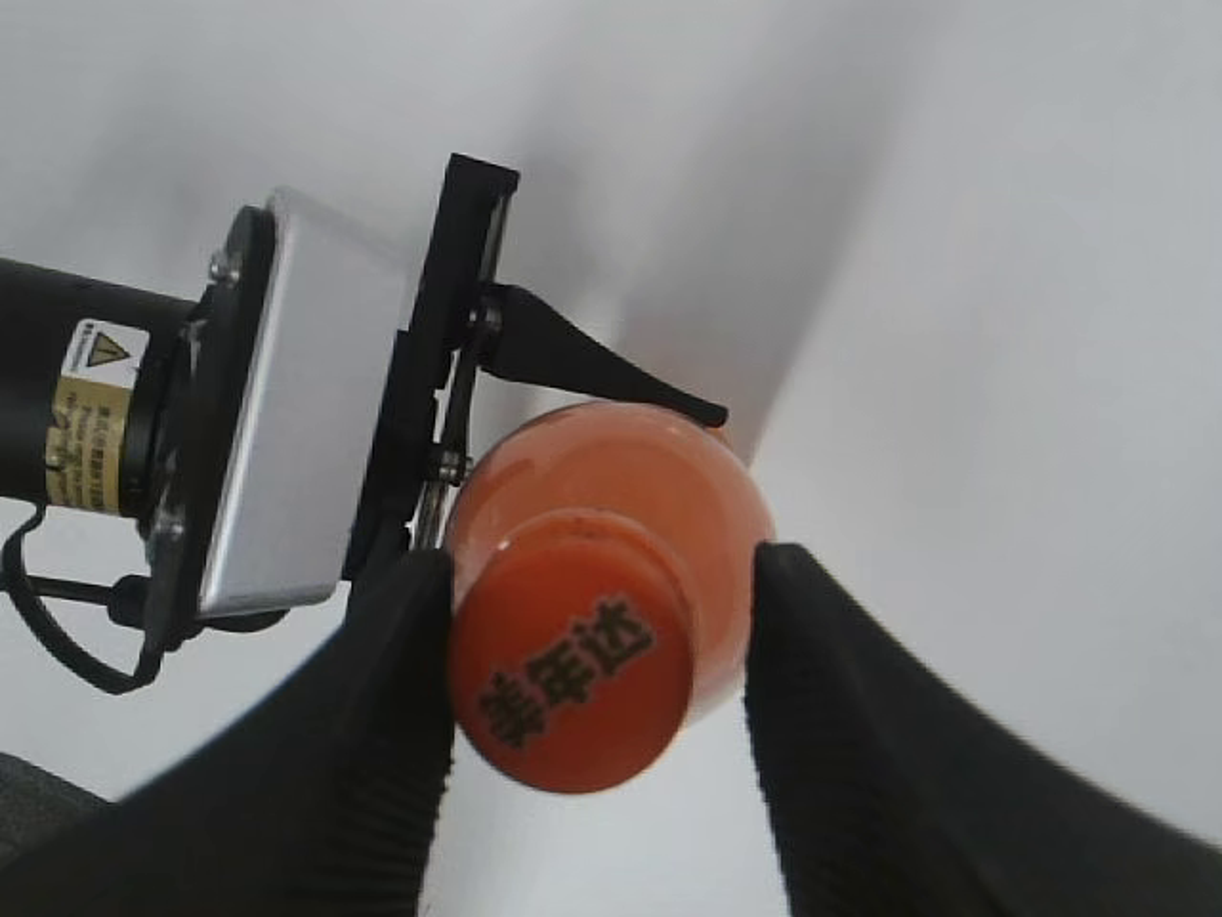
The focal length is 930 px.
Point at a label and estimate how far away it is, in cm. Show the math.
Pixel: (100, 373)
Edge pixels: (77, 506), (108, 323)
Apparent span = sqrt((108 - 77)^2 + (506 - 323)^2) = 186 px
Real span ≈ 4.3 cm
Depth = focal length * real span / apparent span = 930 * 4.3 / 186 = 21.5 cm
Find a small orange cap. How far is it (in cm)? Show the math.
Pixel: (569, 639)
Edge pixels: (571, 511), (571, 791)
Apparent span = 791 - 511 = 280 px
Real span ≈ 3.2 cm
Depth = focal length * real span / apparent span = 930 * 3.2 / 280 = 10.6 cm
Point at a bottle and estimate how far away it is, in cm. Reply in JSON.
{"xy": [604, 533], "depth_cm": 11.2}
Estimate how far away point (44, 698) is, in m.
0.369
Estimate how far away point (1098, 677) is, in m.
0.333
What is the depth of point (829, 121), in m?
0.333
